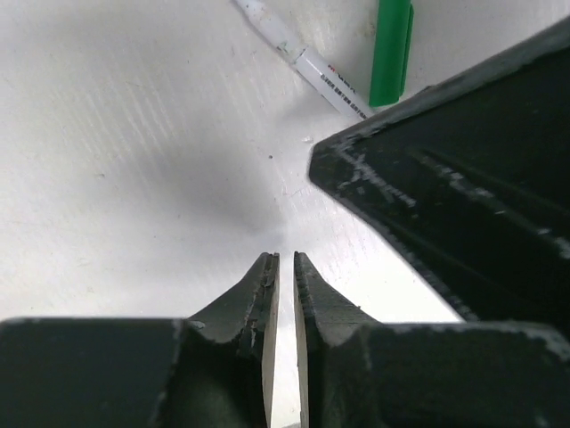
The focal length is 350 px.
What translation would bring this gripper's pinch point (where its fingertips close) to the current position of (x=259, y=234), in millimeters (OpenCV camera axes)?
(-12, -10, 14)

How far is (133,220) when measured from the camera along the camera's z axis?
0.156 m

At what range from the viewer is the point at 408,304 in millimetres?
187

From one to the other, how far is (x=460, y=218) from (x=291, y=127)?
0.291ft

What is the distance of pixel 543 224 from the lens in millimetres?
59

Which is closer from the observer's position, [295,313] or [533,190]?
[533,190]

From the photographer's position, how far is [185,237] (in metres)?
0.161

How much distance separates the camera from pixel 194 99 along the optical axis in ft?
0.450

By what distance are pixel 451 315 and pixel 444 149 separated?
15.0 cm

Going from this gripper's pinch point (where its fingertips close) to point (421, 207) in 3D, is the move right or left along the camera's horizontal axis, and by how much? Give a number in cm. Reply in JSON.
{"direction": "right", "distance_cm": 3.1}

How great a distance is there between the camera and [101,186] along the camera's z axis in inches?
5.83

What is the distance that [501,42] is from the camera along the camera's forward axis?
0.137 m

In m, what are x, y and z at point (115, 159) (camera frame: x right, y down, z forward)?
(-0.071, -0.024, 0.144)

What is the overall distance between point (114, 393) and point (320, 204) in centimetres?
13.5

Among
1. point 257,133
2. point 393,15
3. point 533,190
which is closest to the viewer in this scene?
point 533,190

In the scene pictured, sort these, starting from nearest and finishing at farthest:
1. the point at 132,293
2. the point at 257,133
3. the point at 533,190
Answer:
the point at 533,190 < the point at 257,133 < the point at 132,293

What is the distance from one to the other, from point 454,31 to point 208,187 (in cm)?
11.7

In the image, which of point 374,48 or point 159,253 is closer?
point 374,48

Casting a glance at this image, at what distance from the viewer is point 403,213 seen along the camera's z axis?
8.4cm

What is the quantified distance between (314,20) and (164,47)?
57 millimetres

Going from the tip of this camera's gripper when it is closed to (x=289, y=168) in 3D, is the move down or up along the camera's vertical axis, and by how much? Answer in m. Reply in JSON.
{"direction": "up", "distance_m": 0.039}

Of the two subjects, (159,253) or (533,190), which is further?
(159,253)

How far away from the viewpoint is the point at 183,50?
5.10 inches

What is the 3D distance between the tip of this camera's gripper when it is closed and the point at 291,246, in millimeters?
19

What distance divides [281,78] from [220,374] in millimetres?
115

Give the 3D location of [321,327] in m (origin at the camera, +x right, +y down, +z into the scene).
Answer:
(0.007, 0.023, 0.071)

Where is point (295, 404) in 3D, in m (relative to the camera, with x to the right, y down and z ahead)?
(0.006, 0.114, 0.212)
